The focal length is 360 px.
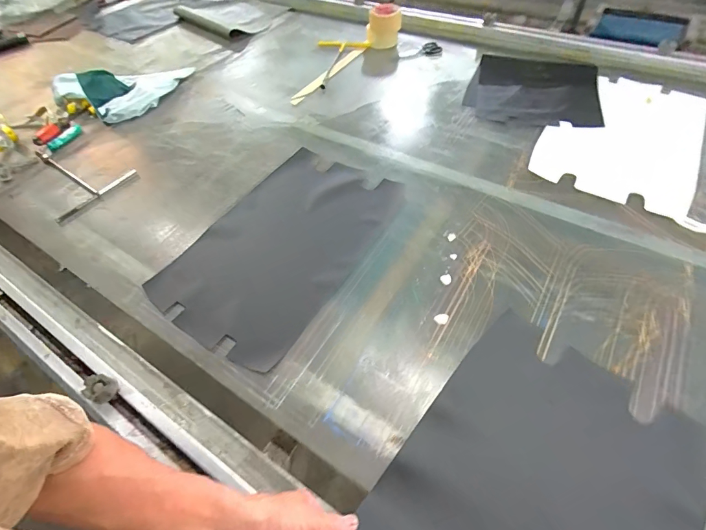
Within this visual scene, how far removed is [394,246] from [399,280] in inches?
3.07

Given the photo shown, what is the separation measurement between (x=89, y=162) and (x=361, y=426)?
937mm

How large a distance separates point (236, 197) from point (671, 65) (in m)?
1.113

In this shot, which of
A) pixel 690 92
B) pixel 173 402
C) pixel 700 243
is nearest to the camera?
pixel 173 402

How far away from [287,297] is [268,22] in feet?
3.588

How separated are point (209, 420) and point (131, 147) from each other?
0.773 meters

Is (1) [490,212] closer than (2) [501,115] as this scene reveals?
Yes

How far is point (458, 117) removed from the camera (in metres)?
0.890

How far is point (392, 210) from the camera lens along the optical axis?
74.0 centimetres

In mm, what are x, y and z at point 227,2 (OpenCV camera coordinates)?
(-549, -1147, 1570)

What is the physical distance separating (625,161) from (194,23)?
5.526ft

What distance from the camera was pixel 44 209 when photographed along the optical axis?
31.97 inches

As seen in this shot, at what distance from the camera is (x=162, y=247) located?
2.406 ft

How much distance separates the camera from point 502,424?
1.628ft

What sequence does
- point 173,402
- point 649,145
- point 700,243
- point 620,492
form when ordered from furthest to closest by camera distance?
point 649,145
point 700,243
point 173,402
point 620,492

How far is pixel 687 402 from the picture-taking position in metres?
0.487

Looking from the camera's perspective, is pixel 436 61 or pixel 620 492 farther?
pixel 436 61

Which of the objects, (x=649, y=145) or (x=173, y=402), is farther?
(x=649, y=145)

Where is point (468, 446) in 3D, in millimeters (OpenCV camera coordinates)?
(155, 244, 482)

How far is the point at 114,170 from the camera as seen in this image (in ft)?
2.917

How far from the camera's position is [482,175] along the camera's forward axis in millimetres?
768

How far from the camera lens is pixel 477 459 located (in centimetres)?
47.3

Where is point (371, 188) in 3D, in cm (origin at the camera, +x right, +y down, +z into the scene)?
(4.0, -16.8, 78.5)
